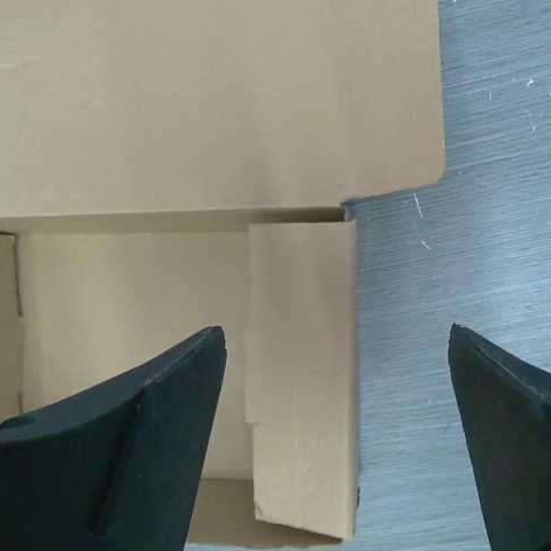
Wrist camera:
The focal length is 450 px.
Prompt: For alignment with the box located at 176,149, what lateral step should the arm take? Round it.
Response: Should be 9 cm left.

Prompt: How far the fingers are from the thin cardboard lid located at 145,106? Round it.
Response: Something like 19 cm.

